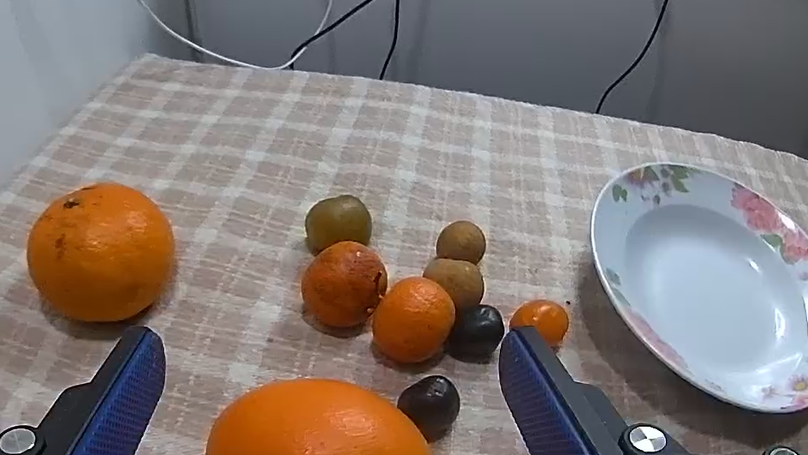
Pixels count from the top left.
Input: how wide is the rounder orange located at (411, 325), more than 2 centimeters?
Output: yes
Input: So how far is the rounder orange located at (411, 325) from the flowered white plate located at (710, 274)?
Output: That's roughly 19.8 centimeters.
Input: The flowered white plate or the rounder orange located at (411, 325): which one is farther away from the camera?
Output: I'd go with the flowered white plate.
